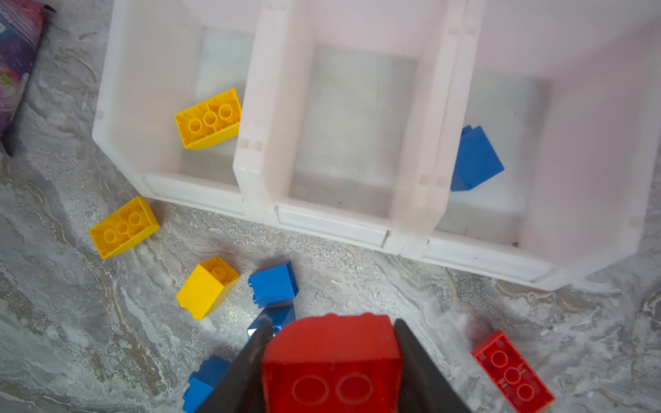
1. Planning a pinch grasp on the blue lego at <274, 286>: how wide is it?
~4.1 centimetres.
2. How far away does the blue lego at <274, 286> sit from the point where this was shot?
~22.1 centimetres.
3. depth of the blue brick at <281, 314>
~21.6 centimetres.
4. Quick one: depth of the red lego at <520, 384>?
~19.5 centimetres.
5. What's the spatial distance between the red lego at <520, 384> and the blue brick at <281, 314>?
~21.2 centimetres.
